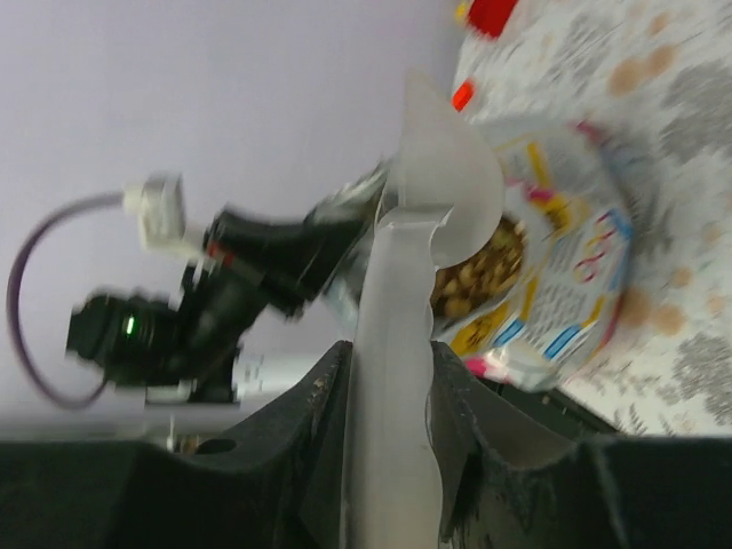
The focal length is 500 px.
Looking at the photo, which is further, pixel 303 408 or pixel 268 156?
pixel 268 156

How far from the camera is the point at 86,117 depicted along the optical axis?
0.756 meters

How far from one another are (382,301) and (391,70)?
0.835 m

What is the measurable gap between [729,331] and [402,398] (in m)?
0.375

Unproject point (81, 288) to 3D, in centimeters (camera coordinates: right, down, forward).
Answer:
(-45.1, 2.3, 80.9)

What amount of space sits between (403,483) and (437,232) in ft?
0.289

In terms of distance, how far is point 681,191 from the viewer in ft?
1.397

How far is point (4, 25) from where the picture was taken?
0.700 m

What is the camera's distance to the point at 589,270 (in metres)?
0.383

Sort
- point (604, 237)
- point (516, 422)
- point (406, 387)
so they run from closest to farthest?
point (516, 422), point (406, 387), point (604, 237)

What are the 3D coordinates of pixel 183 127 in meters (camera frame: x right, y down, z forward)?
(-0.288, -0.233, 0.802)

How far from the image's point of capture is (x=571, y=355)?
421 mm

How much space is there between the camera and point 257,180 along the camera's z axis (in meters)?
0.861

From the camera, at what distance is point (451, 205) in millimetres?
172

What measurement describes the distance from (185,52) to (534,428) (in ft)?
2.779

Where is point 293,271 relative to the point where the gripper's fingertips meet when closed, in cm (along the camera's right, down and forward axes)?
(-6.8, -2.2, 27.2)

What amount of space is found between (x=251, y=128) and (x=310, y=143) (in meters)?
0.103

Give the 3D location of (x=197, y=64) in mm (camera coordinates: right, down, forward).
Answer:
(-262, -327, 786)

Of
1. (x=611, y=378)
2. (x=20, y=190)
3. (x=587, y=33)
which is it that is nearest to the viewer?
(x=611, y=378)

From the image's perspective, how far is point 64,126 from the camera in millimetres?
749

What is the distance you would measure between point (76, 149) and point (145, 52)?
0.179 meters

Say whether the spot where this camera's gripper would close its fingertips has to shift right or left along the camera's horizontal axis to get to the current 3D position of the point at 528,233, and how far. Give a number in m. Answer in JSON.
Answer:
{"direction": "right", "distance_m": 0.103}

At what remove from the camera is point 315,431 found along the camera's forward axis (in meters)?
0.094

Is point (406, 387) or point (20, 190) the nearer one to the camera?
point (406, 387)

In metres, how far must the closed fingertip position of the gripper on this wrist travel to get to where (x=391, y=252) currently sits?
0.027

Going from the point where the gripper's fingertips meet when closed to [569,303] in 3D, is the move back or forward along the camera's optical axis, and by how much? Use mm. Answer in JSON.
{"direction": "forward", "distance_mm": 239}

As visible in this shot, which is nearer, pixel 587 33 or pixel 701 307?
pixel 701 307
